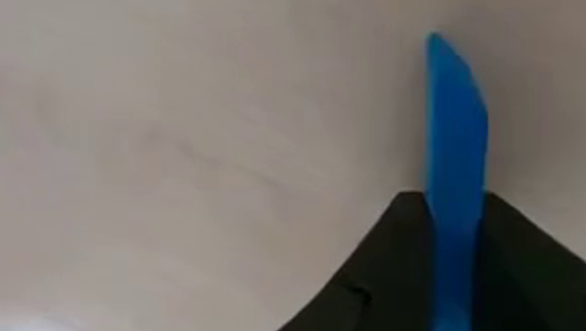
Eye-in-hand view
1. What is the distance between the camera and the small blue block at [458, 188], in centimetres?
9.9
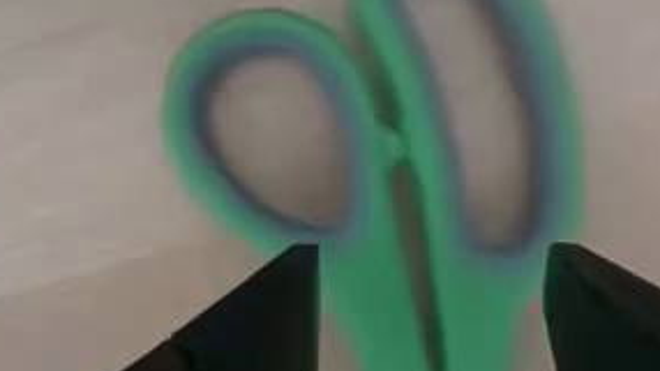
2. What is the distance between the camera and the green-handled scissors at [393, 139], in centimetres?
14.0
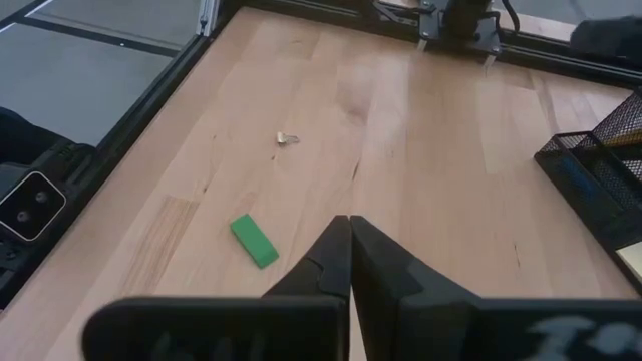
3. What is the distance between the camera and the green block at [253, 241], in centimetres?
28.2
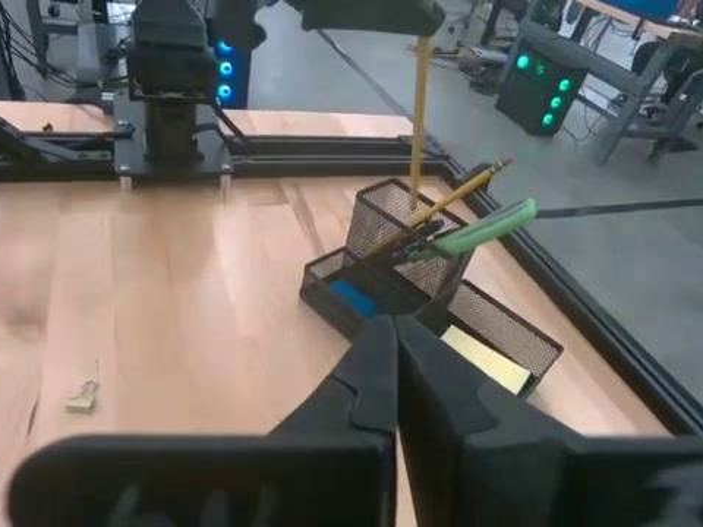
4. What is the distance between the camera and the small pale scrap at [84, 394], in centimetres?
32.8
